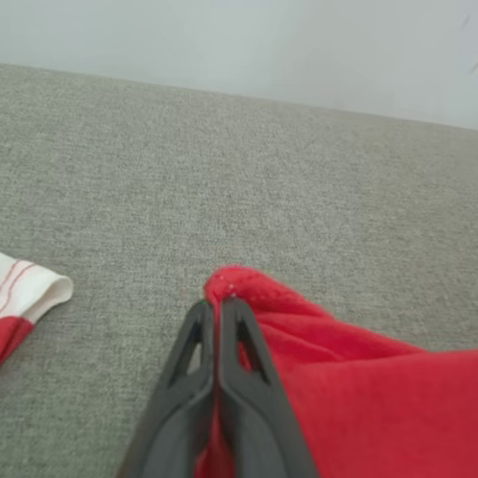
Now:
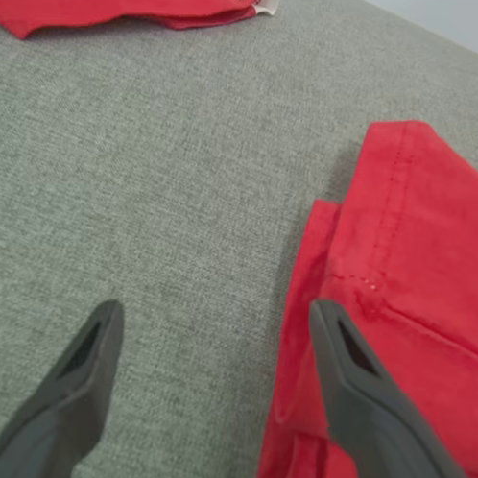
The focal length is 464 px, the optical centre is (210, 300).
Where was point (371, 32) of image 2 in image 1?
[244, 218]
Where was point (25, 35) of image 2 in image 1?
out of view
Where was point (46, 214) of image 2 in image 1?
out of view
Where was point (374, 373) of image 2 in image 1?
on the gripper
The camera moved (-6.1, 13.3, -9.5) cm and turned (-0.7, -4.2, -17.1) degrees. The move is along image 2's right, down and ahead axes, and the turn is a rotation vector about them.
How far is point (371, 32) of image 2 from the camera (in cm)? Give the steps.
In image 1: (244, 218)
Lens distortion: too large to triangulate
Depth ≈ 27.0 cm
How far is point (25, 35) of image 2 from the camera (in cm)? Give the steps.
In image 1: out of view, so can't triangulate
Depth ≈ 16.5 cm
